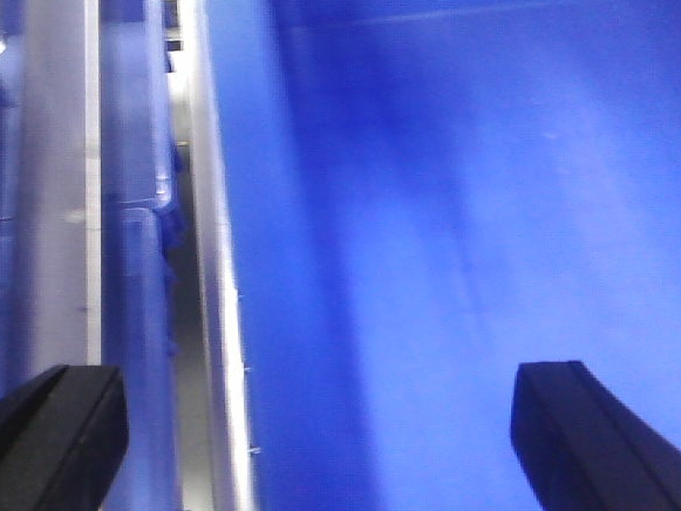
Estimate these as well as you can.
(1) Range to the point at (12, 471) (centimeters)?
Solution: approximately 8.1 cm
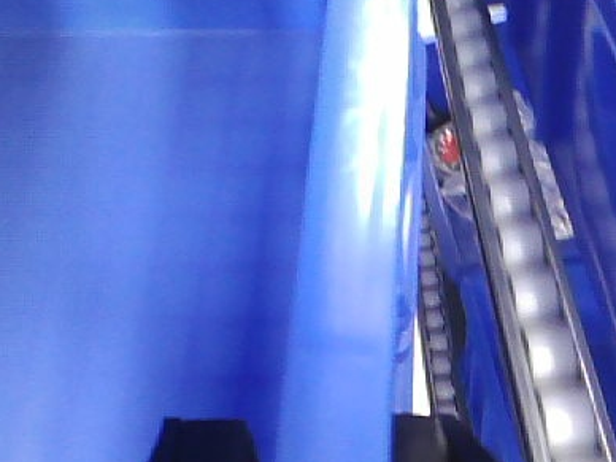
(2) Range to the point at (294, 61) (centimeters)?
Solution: approximately 34.9 cm
